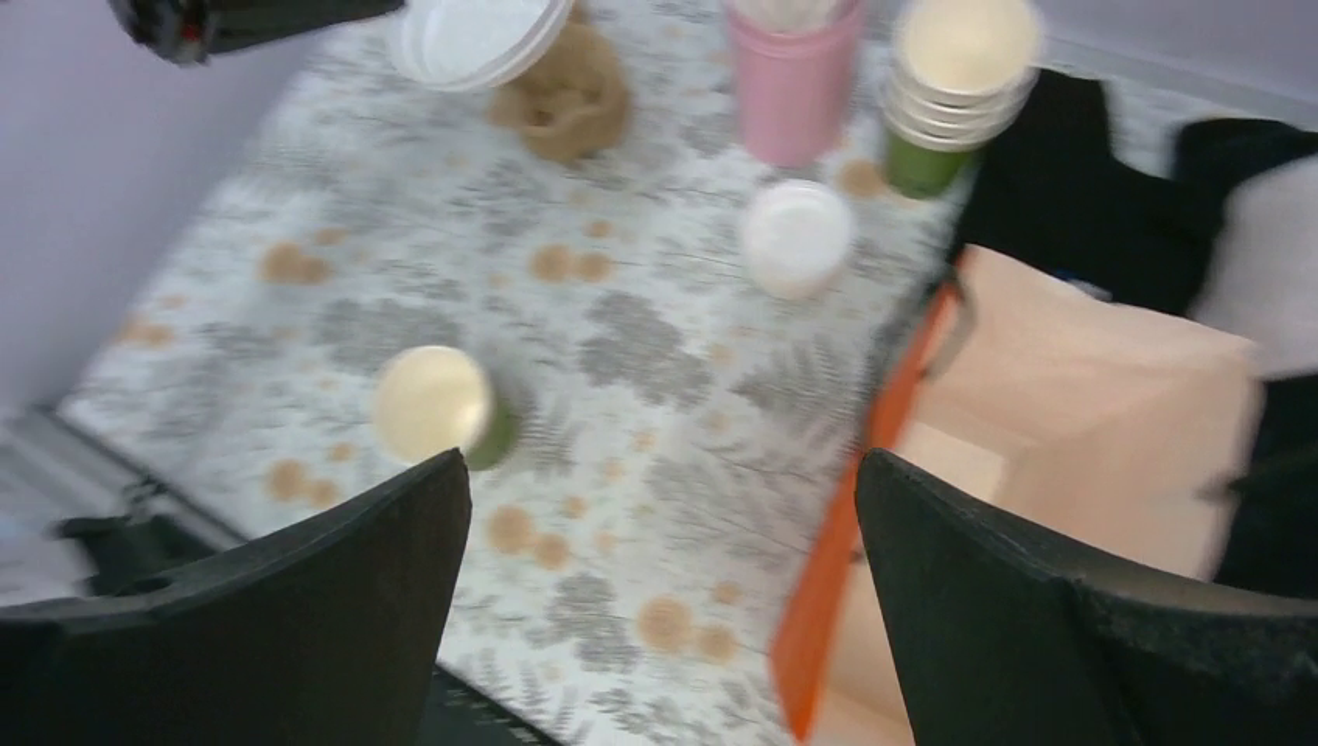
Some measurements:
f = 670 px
<question>Looking at the picture, what's the actual width of the white lid near 798,224?</question>
<answer>Around 8.6 cm.</answer>
<question>Depth reading at the cup near 793,66?</question>
<answer>Around 49.0 cm.</answer>
